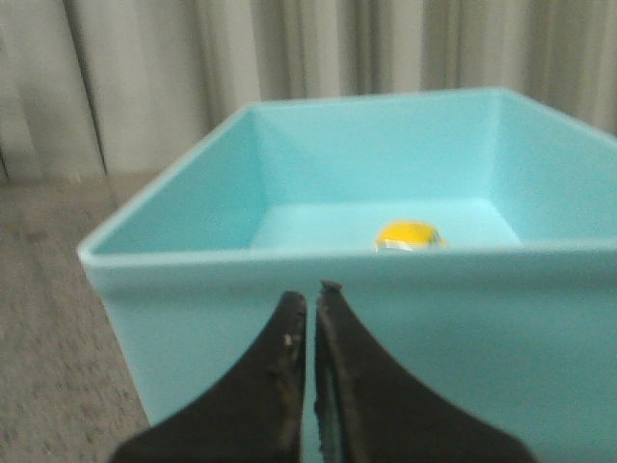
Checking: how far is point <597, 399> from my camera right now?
17.5 cm
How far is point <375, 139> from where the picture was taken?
44.5 cm
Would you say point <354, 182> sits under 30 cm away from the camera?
no
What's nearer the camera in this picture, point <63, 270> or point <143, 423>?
point <143, 423>
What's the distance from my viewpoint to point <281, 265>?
16.0 cm
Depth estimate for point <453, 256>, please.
15.5 cm
